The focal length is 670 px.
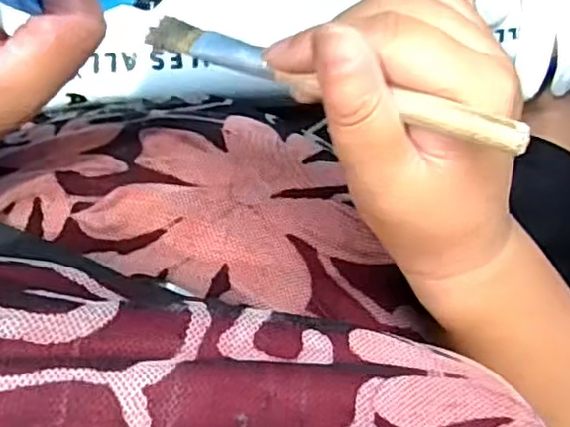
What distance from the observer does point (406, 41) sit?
21.1cm

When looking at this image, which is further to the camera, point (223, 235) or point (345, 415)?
point (223, 235)

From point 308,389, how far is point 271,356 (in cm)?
1.7

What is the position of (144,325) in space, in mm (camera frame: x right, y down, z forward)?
(-41, 33, 205)

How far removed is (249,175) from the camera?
0.314m

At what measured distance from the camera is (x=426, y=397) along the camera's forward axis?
221 mm

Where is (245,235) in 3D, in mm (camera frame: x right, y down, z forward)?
(-16, 9, 290)

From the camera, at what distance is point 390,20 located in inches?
8.44

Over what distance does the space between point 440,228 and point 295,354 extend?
0.221 ft

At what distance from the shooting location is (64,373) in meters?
0.183

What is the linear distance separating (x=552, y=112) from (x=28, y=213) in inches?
18.30

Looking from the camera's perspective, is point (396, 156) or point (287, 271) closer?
point (396, 156)

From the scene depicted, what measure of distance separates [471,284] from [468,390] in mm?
47

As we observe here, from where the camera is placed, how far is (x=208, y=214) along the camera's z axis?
290mm

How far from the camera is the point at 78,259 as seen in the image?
0.903 feet

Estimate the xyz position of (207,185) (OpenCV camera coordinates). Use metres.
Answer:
(-0.034, -0.013, 0.301)

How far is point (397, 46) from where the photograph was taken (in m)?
0.211

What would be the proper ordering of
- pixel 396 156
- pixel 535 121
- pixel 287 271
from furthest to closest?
pixel 535 121, pixel 287 271, pixel 396 156

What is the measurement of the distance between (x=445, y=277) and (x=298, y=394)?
0.084 meters

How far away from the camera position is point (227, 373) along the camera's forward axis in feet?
0.670

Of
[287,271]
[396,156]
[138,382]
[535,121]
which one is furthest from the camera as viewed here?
[535,121]

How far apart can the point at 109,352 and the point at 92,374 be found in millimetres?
14

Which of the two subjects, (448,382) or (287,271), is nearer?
(448,382)
